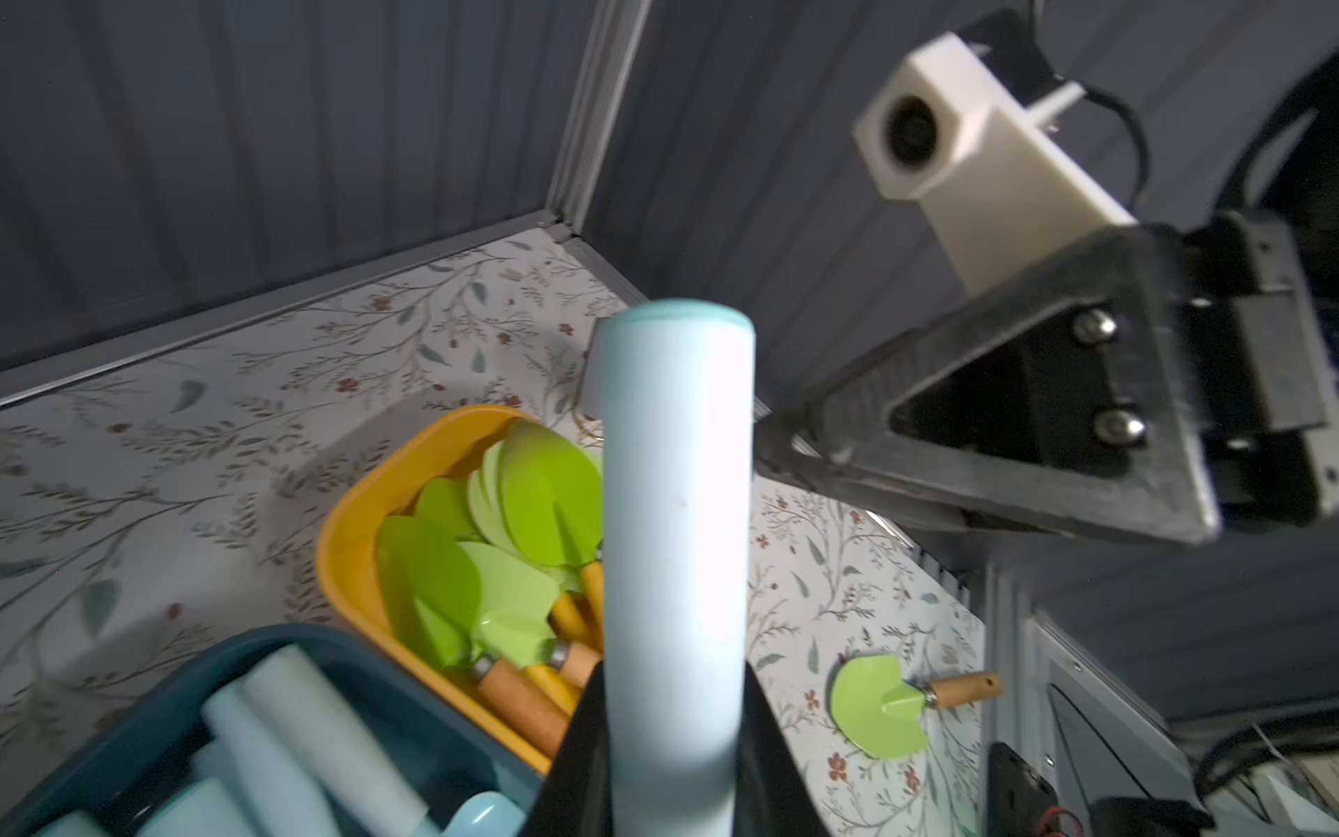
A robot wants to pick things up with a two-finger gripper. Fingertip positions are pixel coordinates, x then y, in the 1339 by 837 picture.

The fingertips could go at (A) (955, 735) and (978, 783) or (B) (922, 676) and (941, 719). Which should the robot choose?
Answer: B

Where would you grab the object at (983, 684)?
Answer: [[933, 668], [955, 722]]

